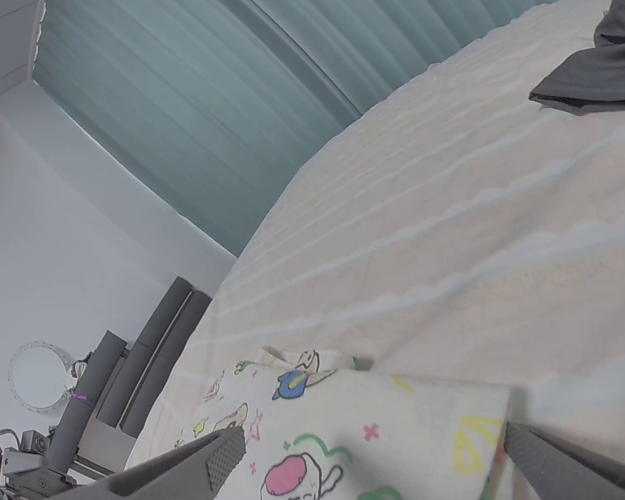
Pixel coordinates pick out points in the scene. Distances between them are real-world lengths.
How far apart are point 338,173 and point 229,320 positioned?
0.39 metres

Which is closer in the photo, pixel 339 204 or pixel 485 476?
pixel 485 476

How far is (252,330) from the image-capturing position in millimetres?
377

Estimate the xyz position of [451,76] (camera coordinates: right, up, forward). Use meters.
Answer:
(0.298, 0.415, 0.541)

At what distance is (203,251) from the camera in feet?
7.76

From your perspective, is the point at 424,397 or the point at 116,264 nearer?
the point at 424,397

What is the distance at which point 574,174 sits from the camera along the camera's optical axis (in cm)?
12.5

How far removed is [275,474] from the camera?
0.11 metres

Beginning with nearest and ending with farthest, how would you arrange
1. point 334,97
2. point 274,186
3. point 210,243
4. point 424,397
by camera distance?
point 424,397, point 334,97, point 274,186, point 210,243

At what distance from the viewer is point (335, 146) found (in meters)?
1.02

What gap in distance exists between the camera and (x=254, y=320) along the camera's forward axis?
1.305 feet

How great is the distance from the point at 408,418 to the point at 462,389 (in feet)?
0.08

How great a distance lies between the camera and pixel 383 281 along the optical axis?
216 mm

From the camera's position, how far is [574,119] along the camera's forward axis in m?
0.15

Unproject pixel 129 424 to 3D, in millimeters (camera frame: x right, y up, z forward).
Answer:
(-1257, -1059, 1449)

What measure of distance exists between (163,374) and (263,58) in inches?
80.00

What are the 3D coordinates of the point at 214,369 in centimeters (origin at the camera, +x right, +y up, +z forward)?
(-16.1, -18.2, 40.7)

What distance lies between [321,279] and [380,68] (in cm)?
127.5

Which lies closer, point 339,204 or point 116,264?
point 339,204

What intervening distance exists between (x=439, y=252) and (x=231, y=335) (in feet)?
1.24

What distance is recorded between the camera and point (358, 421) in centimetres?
9.4

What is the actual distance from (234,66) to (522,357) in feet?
5.74

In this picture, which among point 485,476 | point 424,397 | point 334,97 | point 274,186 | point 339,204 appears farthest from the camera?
point 274,186
